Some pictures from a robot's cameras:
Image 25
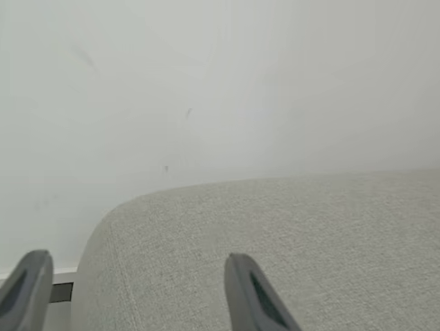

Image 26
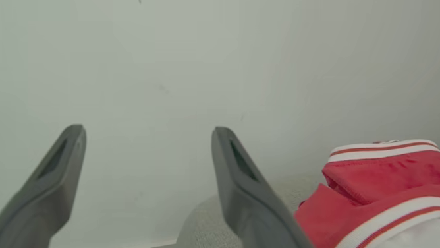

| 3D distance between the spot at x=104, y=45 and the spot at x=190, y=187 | 34.2 centimetres |
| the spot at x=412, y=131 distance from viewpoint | 78.9 centimetres |
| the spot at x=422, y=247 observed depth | 20.7 centimetres |
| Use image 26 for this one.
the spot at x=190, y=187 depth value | 69.1 centimetres |
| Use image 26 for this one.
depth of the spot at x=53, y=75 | 53.6 centimetres |
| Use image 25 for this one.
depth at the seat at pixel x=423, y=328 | 27.0 centimetres |
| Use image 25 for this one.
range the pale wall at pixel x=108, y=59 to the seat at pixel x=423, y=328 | 50.3 centimetres |
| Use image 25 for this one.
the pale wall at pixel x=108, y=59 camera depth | 61.5 centimetres |
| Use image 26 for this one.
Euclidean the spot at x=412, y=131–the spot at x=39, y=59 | 79.0 centimetres |
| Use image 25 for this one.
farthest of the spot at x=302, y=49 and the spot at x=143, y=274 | The spot at x=302, y=49 |
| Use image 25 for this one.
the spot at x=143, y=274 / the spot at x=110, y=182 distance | 37.4 centimetres |
